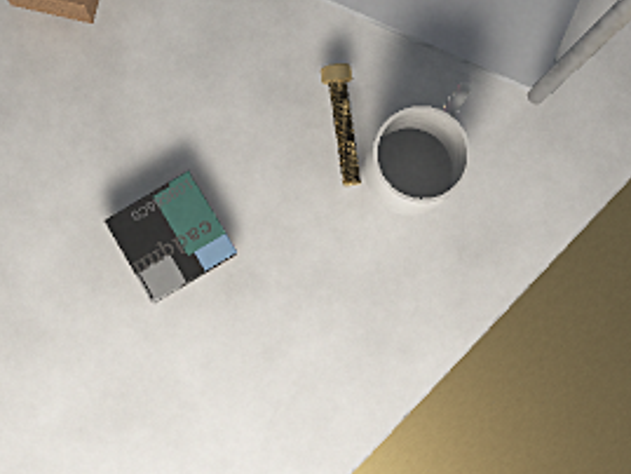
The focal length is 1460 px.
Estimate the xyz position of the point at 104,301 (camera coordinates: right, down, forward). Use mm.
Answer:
(-168, 52, 1164)

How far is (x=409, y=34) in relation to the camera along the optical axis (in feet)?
3.869

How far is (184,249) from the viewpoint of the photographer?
44.97 inches

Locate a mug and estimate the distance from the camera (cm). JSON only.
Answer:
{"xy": [418, 158], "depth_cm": 118.2}

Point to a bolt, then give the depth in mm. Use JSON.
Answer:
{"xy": [343, 120], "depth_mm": 1168}

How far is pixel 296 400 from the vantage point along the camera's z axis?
116.5cm

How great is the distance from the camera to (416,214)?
46.50 inches

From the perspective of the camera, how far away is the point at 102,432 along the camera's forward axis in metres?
1.155

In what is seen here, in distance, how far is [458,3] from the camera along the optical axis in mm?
1183

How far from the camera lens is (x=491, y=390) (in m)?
1.823

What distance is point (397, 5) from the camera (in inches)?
46.49
